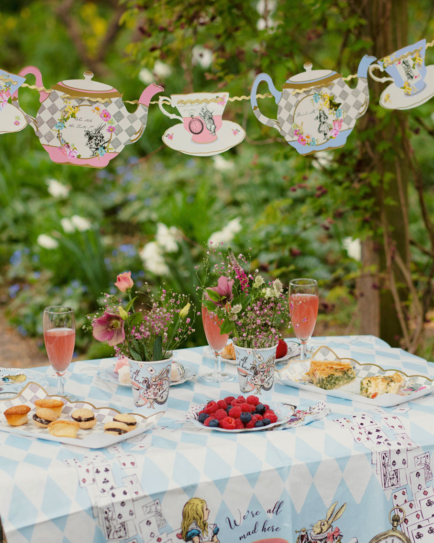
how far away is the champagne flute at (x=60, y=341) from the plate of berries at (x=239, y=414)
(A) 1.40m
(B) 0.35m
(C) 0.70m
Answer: (B) 0.35m
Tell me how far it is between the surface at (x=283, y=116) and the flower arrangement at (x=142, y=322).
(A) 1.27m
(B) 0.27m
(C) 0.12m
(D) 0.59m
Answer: (D) 0.59m
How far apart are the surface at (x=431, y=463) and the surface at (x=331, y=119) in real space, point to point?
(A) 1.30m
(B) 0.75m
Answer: (B) 0.75m
